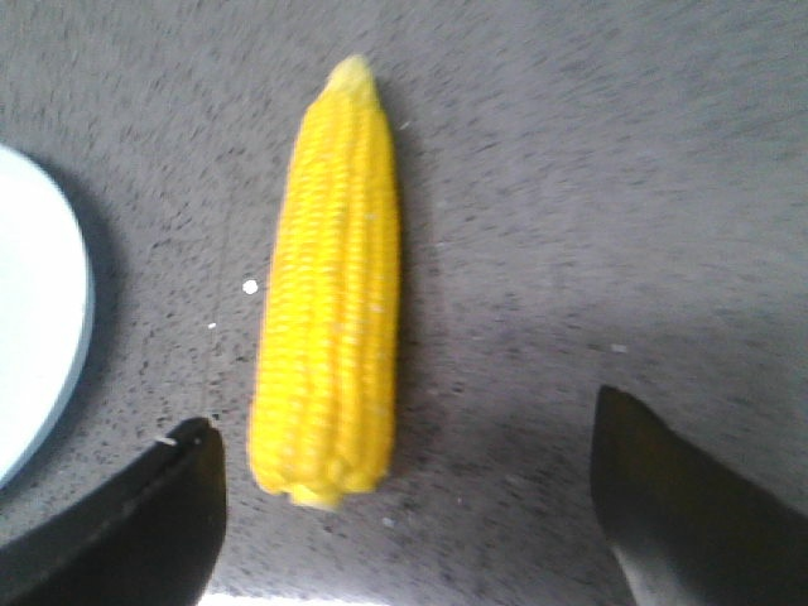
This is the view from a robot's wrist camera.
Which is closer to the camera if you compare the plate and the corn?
The corn.
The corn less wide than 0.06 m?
Yes.
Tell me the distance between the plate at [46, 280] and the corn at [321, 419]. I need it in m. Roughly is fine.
0.16 m.
